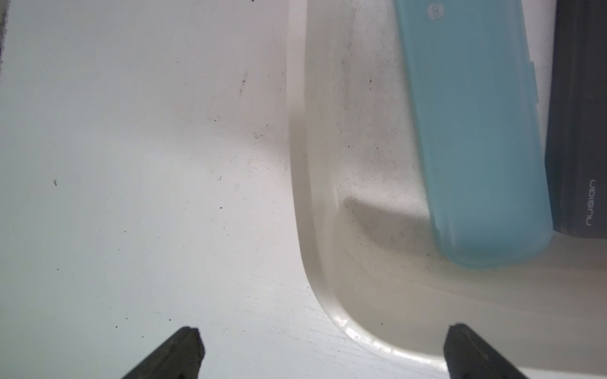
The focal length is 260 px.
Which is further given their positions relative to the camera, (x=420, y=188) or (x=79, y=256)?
(x=79, y=256)

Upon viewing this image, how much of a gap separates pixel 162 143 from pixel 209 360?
0.547ft

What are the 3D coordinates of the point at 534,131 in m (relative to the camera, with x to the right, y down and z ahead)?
(0.156, -0.036, 0.161)

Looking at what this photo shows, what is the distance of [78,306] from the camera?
22.9 centimetres

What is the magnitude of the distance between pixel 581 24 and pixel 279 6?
0.644 feet

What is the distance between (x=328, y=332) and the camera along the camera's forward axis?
204 mm

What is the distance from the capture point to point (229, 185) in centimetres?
20.5

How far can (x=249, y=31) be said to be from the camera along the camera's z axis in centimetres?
19.5

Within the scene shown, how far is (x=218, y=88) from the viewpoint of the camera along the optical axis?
0.20 m

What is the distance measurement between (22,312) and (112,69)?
202 millimetres

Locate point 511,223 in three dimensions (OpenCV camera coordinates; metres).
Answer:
(0.143, 0.022, 0.166)

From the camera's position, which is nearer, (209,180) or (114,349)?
(209,180)

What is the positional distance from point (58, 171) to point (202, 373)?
189 mm

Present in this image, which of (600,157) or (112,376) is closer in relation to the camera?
(600,157)

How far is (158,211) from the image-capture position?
214 mm

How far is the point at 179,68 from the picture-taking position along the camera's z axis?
0.20m

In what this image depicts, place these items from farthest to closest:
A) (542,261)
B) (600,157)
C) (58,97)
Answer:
(58,97)
(542,261)
(600,157)

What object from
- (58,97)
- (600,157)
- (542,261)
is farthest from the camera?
(58,97)

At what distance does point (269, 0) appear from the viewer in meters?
0.19

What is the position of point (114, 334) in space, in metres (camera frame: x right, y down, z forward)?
(-0.154, 0.112, 0.227)

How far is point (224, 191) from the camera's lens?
0.21m

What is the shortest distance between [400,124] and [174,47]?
0.18m

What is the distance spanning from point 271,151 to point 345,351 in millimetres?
158
